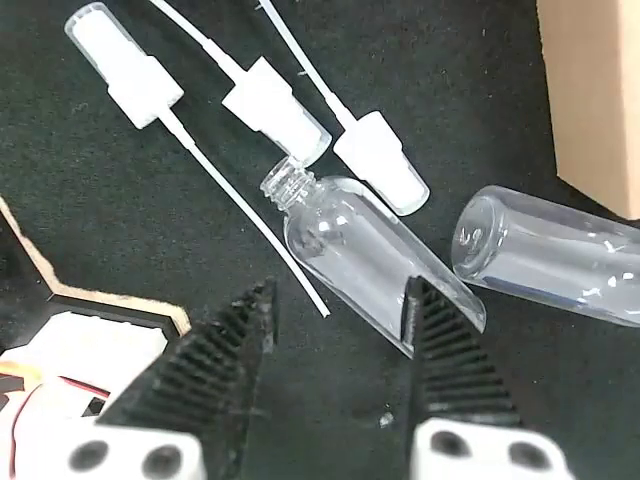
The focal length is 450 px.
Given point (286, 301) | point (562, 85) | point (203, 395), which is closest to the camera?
point (203, 395)

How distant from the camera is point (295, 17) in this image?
6.88 inches

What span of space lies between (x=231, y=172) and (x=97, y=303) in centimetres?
9.8

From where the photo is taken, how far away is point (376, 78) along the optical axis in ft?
0.604

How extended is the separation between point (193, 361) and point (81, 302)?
156 millimetres

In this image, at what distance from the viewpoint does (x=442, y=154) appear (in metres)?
0.198

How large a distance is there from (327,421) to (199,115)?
0.182 meters

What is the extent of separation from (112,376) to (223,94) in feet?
0.474

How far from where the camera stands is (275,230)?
211 millimetres

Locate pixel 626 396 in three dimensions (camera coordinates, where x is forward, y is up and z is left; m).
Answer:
(0.259, -0.090, -0.179)

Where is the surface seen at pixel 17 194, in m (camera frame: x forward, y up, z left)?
(0.204, 0.019, 0.131)

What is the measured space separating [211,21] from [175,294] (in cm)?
12.5

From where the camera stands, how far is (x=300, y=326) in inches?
9.28

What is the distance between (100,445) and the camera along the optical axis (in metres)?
0.074

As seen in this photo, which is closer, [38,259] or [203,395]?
[203,395]

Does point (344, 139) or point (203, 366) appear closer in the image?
point (203, 366)

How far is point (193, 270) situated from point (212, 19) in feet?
0.361

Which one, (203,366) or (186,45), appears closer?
(203,366)

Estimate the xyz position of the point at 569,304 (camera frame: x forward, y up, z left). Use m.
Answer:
(0.198, -0.029, -0.111)

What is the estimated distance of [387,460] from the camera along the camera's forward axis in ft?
0.912

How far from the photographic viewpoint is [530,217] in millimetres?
191

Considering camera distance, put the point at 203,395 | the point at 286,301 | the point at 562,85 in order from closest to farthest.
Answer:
1. the point at 203,395
2. the point at 562,85
3. the point at 286,301

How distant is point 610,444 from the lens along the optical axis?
27.4cm
